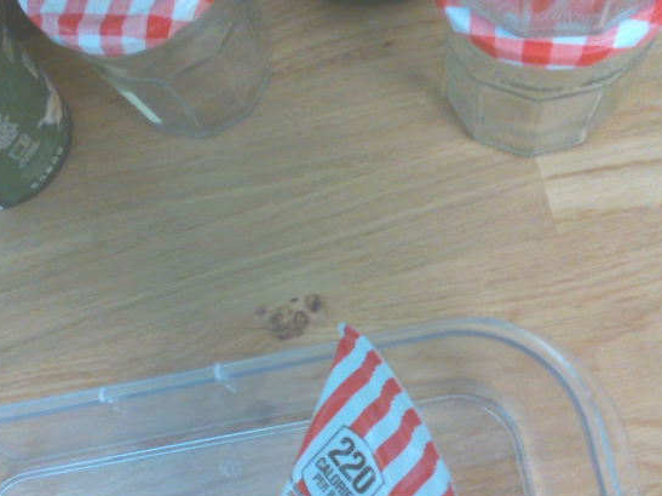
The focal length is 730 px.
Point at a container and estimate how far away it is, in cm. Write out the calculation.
Position in the image: (518, 109)
Edge pixels: (447, 89), (619, 101)
Apparent size = √((619 − 447)² + (101 − 89)²) = 172 px
Actual size ≈ 6.5 cm
Distance from the camera = focal length × actual size / apparent size = 730 × 6.5 / 172 = 27.6 cm
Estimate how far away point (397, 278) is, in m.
0.309
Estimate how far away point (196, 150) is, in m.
0.341
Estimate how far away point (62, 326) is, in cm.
33.5
